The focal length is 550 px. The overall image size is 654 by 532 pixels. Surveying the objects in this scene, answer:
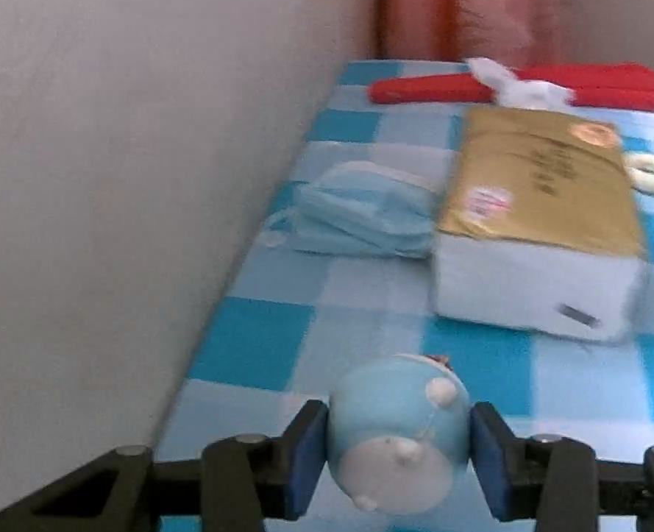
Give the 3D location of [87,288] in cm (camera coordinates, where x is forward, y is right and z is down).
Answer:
(18.6, -8.7, 0.7)

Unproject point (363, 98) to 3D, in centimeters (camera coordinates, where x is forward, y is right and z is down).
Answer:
(47.1, 2.9, -14.8)

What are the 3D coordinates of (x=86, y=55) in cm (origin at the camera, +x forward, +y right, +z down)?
(16.6, -8.4, -7.1)

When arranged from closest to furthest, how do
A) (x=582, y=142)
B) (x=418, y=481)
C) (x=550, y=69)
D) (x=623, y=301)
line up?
(x=418, y=481) → (x=623, y=301) → (x=582, y=142) → (x=550, y=69)

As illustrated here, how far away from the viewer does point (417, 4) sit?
616 mm

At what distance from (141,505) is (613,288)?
0.214 m

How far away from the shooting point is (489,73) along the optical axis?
42.0cm

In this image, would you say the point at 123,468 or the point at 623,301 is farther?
the point at 623,301

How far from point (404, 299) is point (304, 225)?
0.072 m

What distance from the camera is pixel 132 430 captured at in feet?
0.708

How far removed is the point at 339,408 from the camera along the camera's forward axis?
142 mm

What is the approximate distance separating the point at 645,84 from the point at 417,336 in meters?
0.365

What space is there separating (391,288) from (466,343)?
0.054m

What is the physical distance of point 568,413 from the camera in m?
0.219

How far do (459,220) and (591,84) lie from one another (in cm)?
31.0

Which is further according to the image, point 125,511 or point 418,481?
point 418,481

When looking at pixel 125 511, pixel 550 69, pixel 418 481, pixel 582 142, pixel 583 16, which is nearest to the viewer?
pixel 125 511

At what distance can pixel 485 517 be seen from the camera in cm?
19.0

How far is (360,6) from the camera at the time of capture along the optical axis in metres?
0.560

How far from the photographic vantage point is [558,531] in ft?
0.208

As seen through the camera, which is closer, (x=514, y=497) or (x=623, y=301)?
(x=514, y=497)

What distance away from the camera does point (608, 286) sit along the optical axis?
0.728 feet

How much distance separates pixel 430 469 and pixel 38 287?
0.130 m
